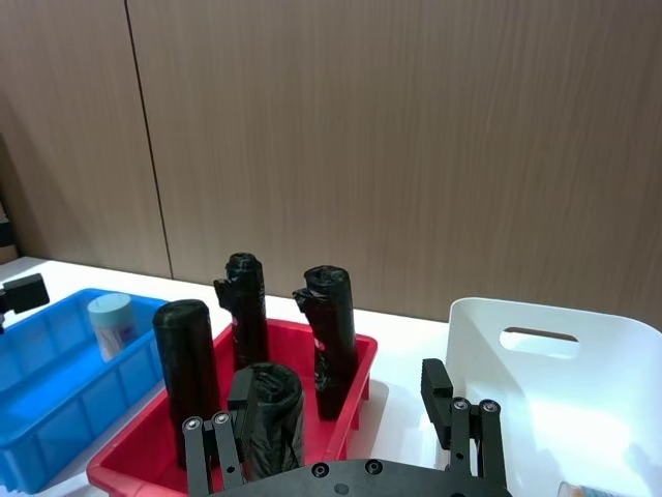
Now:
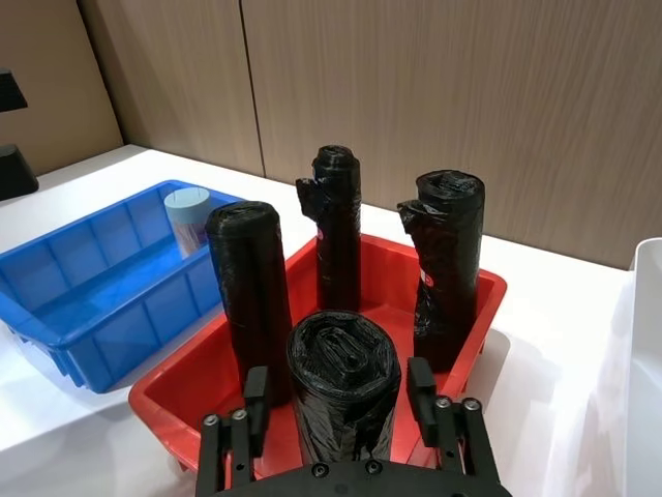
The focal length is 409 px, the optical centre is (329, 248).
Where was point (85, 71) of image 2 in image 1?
out of view
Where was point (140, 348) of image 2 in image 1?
[75, 443]
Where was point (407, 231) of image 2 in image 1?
[301, 311]
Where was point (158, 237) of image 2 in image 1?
[73, 343]
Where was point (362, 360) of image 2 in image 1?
[280, 387]
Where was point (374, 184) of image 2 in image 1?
[273, 279]
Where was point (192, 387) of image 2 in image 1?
[137, 461]
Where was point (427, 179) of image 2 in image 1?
[311, 273]
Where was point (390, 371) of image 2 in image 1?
[297, 390]
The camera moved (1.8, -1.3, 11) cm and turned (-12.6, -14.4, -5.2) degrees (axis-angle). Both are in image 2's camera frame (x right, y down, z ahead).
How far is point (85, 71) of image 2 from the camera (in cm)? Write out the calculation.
Same point in image 1: out of view, so can't triangulate
Estimated depth ~ 74.8 cm
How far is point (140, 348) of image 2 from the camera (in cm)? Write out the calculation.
Same point in image 1: (75, 443)
Lens distortion: small
Corrected for the turn = (75, 443) rotated by (12.6, 14.4, 5.2) degrees = (202, 312)
Shift in x = 202 - 140 = 62 px
Pixels from centre = 202 - 329 = -127 px
Depth = (focal length * move right - pixels from centre * move ahead) / shift = (409 * 1.8 - (-127) * 11) / 62 = (736.2 - (-1397)) / 62 = 2133.2 / 62 = 34.4 cm
